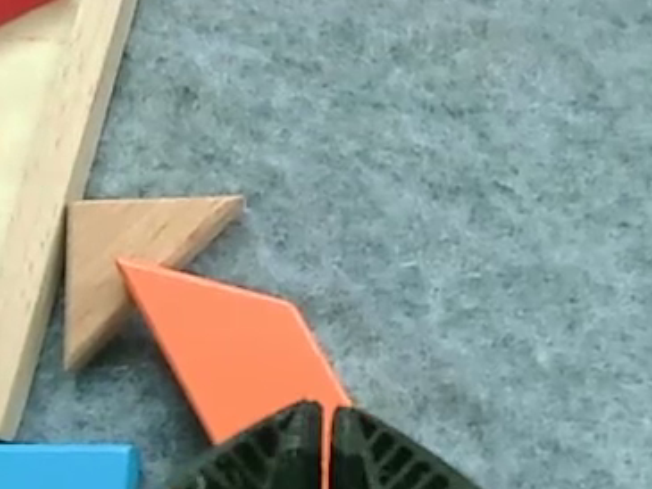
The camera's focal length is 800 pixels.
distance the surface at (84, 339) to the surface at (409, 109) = 8.7 cm
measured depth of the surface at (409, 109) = 18.6 cm
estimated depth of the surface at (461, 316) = 16.6 cm
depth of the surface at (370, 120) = 18.5 cm
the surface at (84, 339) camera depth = 15.6 cm
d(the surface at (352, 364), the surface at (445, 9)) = 9.2 cm
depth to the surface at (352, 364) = 16.2 cm
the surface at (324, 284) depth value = 16.9 cm
